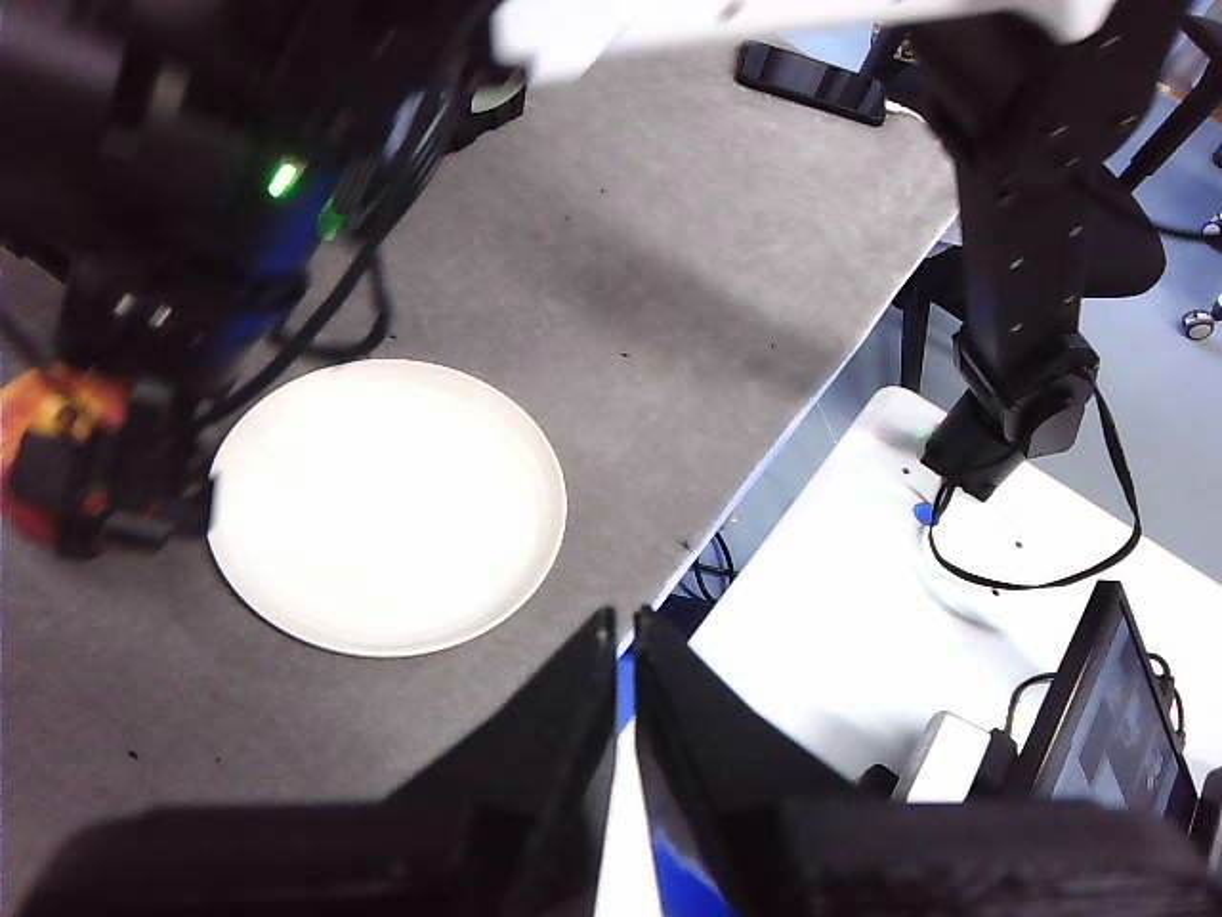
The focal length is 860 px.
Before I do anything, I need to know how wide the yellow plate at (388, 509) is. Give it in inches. 7.8
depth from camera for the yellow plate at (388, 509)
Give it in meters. 0.512
